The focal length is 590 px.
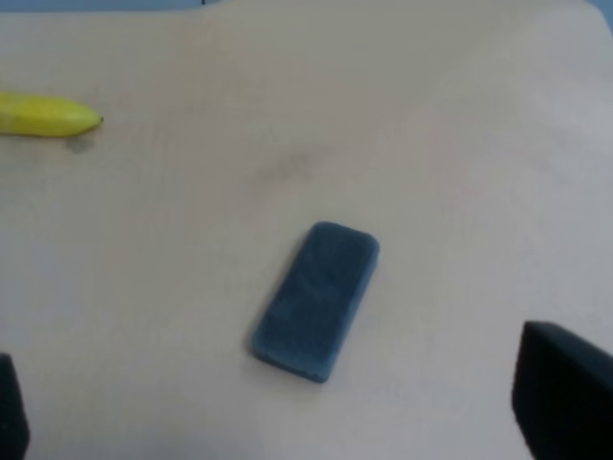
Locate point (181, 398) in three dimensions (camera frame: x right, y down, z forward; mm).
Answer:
(-83, 98, 373)

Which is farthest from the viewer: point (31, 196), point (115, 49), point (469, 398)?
point (115, 49)

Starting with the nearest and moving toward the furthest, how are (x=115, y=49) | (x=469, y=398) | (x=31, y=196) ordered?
(x=469, y=398)
(x=31, y=196)
(x=115, y=49)

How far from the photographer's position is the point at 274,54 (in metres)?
0.56

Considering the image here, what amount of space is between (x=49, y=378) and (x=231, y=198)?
18.1 centimetres

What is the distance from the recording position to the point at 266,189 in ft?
1.54

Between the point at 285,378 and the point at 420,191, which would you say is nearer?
the point at 285,378

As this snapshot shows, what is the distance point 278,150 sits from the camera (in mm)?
493

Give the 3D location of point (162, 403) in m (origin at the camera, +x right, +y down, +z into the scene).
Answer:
(-0.094, 0.101, 0.371)

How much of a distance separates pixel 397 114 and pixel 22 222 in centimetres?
31.8

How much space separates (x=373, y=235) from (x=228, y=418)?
0.557ft

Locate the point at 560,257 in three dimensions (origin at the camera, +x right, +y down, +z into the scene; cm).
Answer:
(18.2, 1.1, 43.4)

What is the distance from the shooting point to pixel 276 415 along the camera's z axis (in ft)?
1.20

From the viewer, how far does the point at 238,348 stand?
1.285 ft

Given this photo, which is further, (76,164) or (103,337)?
(76,164)

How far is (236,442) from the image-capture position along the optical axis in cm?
35.8

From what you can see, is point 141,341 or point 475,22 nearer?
point 141,341

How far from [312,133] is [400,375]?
22.5cm

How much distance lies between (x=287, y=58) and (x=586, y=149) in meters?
0.28

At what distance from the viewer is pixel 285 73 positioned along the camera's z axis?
1.796 feet

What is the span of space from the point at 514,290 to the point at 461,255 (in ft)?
0.15

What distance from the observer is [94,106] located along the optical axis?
0.52 metres

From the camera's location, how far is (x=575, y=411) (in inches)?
3.90
